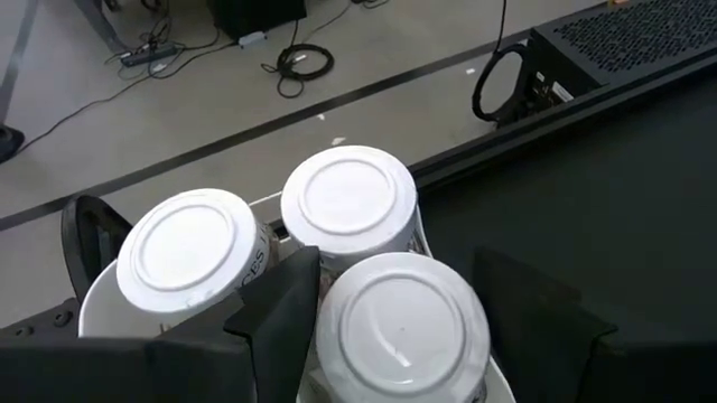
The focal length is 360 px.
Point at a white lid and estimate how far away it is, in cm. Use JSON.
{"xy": [404, 336], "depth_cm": 8.1}
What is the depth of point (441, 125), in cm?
150.7
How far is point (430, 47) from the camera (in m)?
1.84
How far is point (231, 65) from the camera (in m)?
1.92
